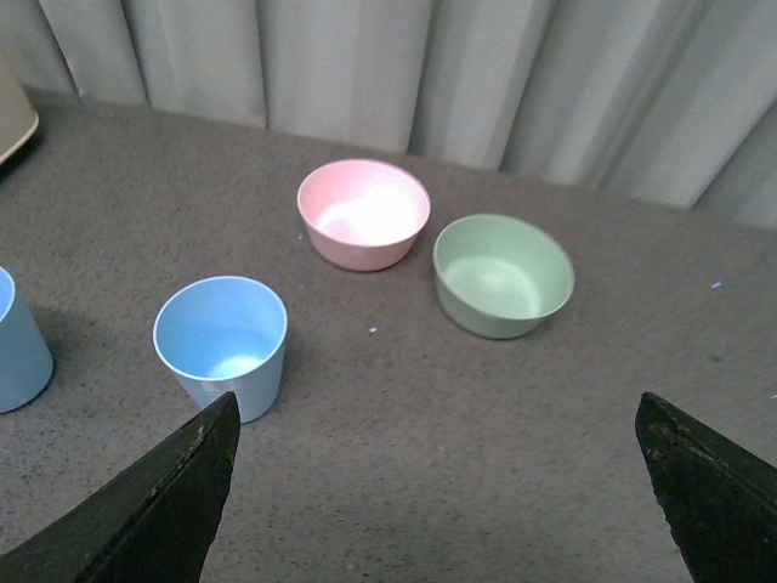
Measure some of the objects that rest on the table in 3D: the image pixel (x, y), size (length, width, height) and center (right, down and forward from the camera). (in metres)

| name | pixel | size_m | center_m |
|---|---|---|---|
| green bowl | [499, 276] | [0.114, 0.112, 0.043] | [0.095, -0.009, 0.419] |

